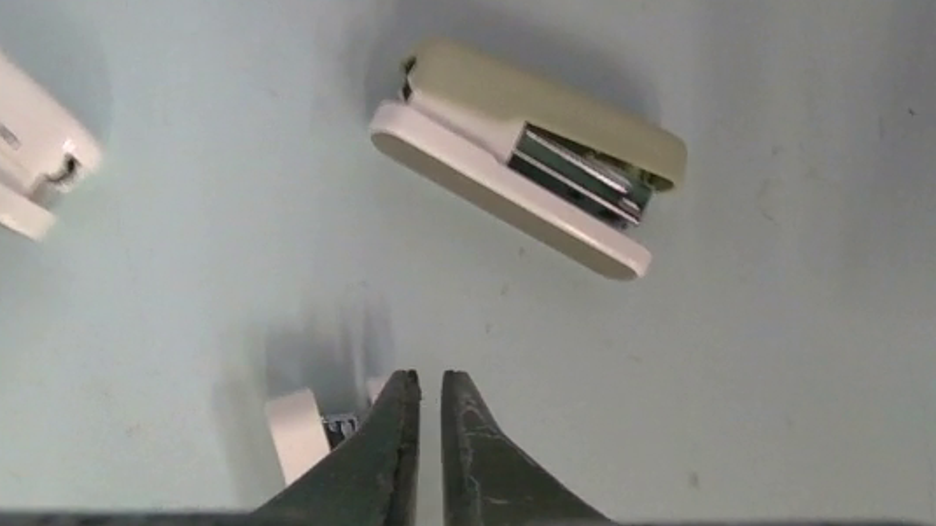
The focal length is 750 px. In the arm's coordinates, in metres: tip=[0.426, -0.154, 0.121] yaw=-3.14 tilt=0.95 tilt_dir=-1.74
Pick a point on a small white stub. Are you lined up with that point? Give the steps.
Small white stub: pixel (307, 430)
Spot straight below the gripper: (359, 363)
Error right in the picture ≈ -0.018 m
Error up in the picture ≈ -0.021 m
Picture right, in the arm's axes = (cos(yaw), sin(yaw)) = (cos(-3.14), sin(-3.14)) = (-1.000, -0.002)
Picture up, in the arm's axes = (-sin(yaw), cos(yaw)) = (0.002, -1.000)
Move = error right × picture right + error up × picture up = -0.018 × (-1.000, -0.002) + (-0.021) × (0.002, -1.000) = (0.018, 0.021) m
Goal = tip + move = (0.426, -0.154) + (0.018, 0.021) = (0.444, -0.133) m
Length of the move = √(0.018² + 0.021²) = 0.028 m
Lined up (within 0.02 m)? 0.028 ≥ 0.02, so no
